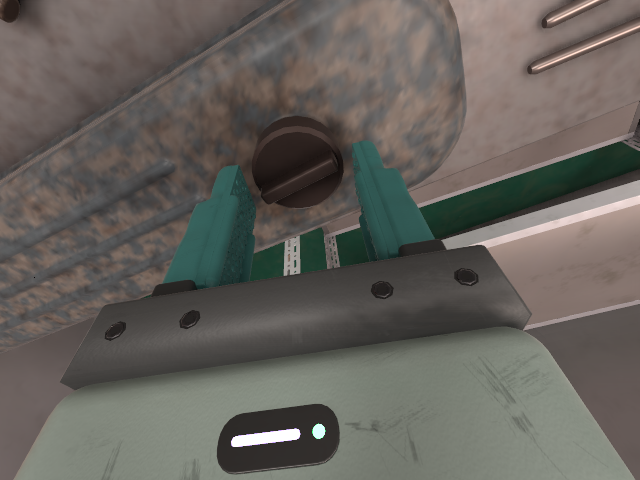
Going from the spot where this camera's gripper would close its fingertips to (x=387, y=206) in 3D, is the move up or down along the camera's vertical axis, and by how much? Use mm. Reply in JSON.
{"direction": "down", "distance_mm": 21}

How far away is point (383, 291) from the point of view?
0.062 meters

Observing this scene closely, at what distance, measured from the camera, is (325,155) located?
0.140m

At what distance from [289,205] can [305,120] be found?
0.046 m

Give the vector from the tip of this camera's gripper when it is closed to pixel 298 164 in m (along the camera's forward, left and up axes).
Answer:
(-0.002, 0.001, 0.006)

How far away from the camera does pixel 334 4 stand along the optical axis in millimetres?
125

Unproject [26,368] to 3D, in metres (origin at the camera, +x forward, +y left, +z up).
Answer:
(1.069, 1.078, -0.472)

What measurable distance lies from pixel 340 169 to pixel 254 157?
4.4 centimetres

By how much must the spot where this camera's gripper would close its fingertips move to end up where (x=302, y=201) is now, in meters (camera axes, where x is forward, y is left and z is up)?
(0.013, 0.000, -0.010)

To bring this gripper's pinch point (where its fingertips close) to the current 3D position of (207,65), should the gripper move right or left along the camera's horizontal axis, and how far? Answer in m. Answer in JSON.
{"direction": "left", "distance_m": 0.044}

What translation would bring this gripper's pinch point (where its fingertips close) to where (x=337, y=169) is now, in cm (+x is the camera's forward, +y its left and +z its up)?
(-1.0, -1.8, 0.2)

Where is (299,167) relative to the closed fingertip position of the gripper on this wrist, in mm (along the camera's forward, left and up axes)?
(-4, 0, 5)

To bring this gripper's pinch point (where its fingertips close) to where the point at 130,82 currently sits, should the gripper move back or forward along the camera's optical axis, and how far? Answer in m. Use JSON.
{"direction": "forward", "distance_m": 0.052}

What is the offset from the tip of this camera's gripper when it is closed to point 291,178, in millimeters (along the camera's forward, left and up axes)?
(-7, 4, -2)

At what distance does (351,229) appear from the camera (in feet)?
4.200

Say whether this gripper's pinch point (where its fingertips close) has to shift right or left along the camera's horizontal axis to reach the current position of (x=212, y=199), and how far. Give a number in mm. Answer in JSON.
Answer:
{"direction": "left", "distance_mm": 34}

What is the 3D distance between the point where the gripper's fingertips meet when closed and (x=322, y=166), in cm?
1.7

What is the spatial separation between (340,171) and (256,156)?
4.3 centimetres

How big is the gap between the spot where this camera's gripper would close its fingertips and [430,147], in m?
0.081

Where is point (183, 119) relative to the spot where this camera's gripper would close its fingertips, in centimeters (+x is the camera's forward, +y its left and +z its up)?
(0.2, 6.1, 3.1)
